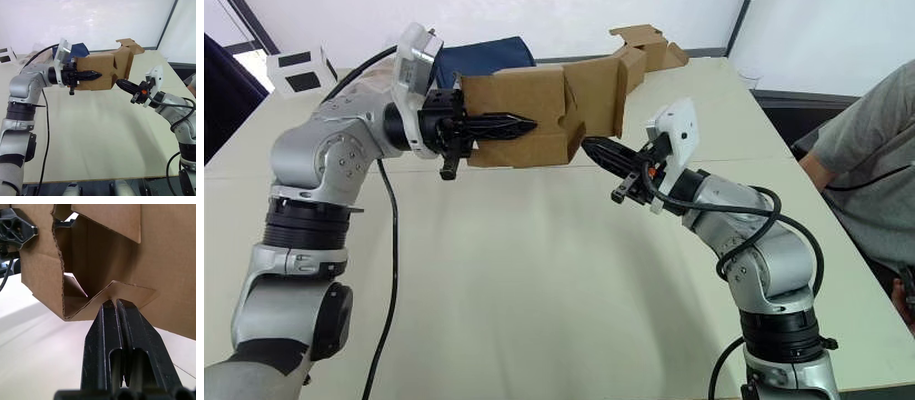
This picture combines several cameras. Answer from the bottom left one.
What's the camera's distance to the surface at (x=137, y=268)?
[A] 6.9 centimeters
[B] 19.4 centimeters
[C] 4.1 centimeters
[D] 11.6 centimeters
D
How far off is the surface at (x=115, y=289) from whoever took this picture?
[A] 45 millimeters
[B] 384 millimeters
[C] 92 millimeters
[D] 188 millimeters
C
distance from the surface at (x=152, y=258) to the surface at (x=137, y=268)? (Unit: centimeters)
1.3 centimeters.
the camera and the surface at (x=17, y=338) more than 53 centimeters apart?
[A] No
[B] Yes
A
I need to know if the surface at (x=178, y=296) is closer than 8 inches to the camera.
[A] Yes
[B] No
A
